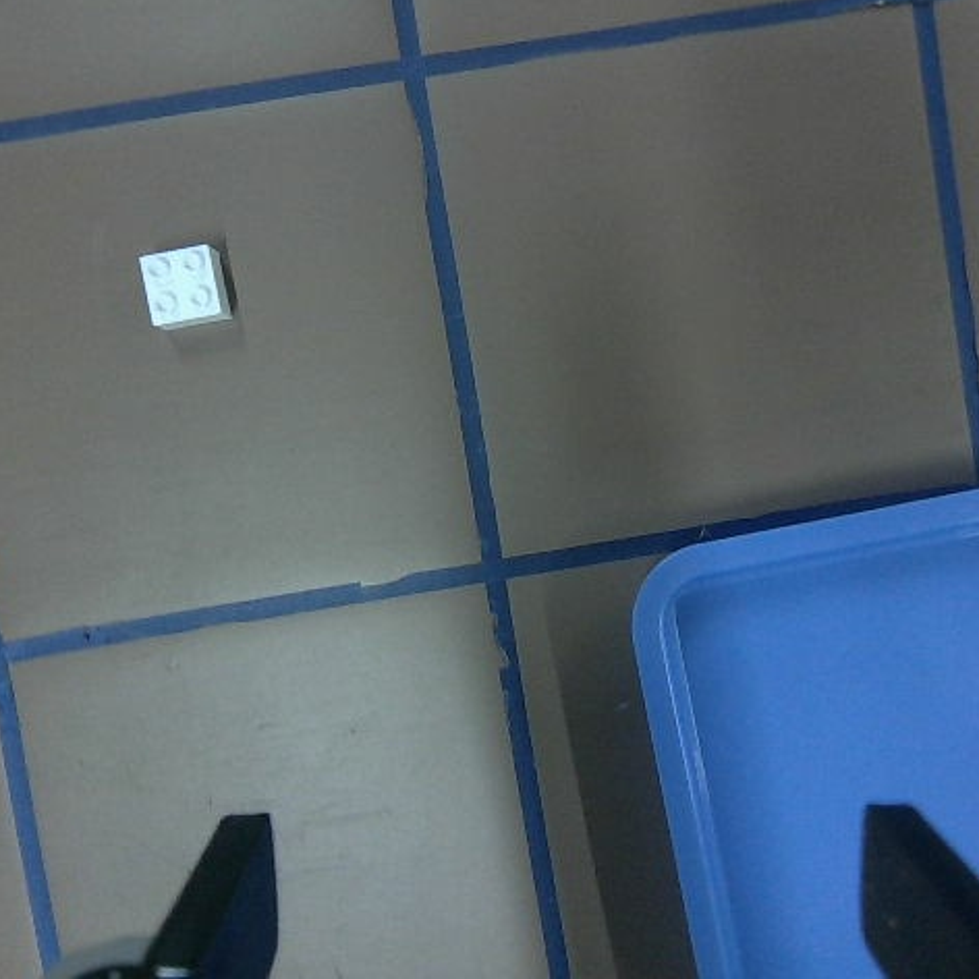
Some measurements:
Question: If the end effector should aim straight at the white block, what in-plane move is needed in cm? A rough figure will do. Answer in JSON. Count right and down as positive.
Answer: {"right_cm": -15, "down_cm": -12}

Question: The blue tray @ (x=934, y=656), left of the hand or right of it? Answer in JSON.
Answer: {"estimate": "right"}

